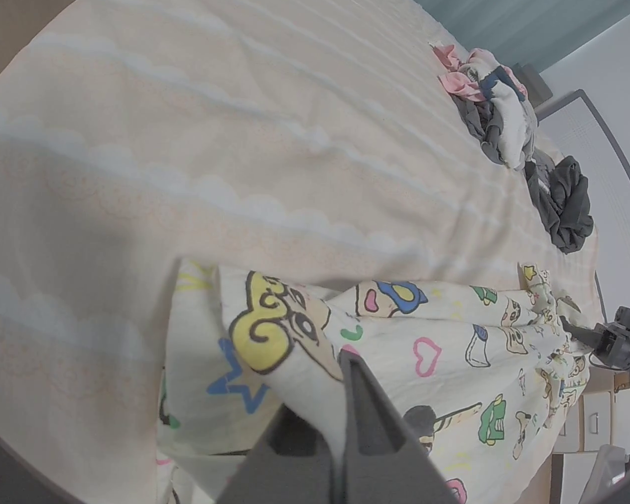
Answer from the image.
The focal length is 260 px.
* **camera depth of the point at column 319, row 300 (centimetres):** 10.0
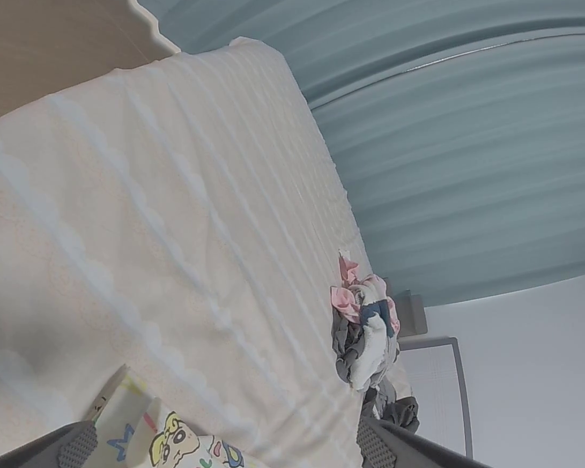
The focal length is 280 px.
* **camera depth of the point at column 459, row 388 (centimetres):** 152.9
